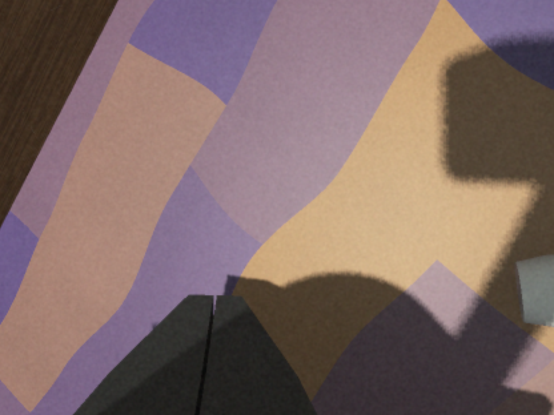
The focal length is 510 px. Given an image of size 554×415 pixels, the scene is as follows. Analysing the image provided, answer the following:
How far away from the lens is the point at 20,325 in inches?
7.04

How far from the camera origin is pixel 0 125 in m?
0.598

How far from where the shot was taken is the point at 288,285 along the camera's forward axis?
0.475ft

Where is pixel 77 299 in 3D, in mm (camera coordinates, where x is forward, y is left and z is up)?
(170, 68, -31)

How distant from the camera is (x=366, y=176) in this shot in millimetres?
136

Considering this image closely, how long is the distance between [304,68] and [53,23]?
535 millimetres

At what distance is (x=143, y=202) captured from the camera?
0.160 m

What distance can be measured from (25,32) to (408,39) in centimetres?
54.2

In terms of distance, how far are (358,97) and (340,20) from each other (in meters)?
0.022

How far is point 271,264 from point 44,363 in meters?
0.094

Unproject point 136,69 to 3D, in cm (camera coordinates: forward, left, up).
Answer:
(15.9, 4.5, 4.4)

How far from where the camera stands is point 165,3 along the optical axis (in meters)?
0.155

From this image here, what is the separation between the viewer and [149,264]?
16.0cm

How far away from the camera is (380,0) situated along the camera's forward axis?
134 mm

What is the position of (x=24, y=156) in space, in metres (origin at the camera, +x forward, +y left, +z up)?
(0.662, 0.337, 0.068)

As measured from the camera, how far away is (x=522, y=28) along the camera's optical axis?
123 mm
